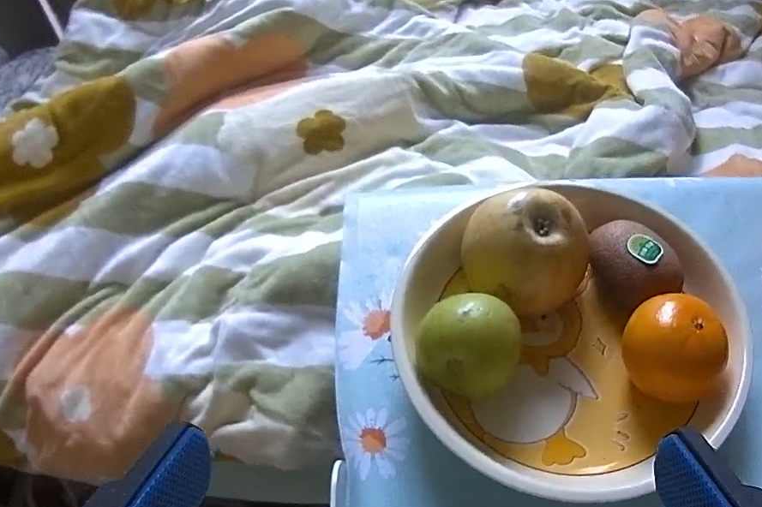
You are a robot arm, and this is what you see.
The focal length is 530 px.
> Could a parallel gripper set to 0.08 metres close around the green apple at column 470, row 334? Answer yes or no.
yes
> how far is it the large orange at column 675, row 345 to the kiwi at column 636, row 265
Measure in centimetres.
6 centimetres
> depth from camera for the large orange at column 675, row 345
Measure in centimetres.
24 centimetres
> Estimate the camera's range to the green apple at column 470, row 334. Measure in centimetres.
25 centimetres
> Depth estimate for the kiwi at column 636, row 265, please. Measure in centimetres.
28 centimetres
